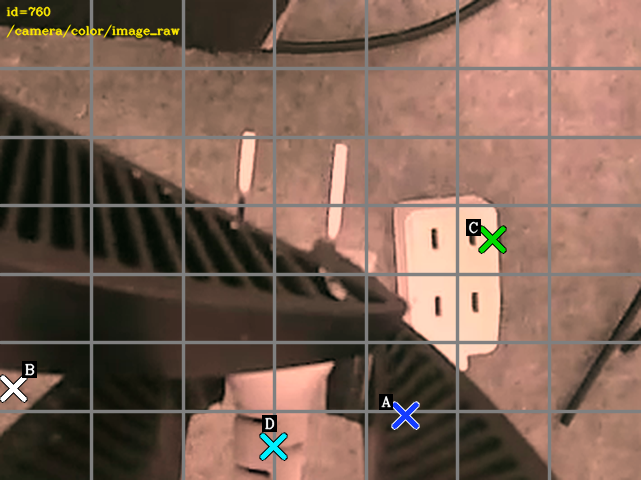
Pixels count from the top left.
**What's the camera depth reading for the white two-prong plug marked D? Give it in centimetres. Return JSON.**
{"value_cm": 11.9}

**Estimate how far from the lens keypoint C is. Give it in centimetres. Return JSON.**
{"value_cm": 25.7}

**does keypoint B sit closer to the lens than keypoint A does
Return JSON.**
{"value": false}

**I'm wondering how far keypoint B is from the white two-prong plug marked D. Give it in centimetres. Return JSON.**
{"value_cm": 17.4}

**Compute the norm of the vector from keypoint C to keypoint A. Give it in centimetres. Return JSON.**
{"value_cm": 16.2}

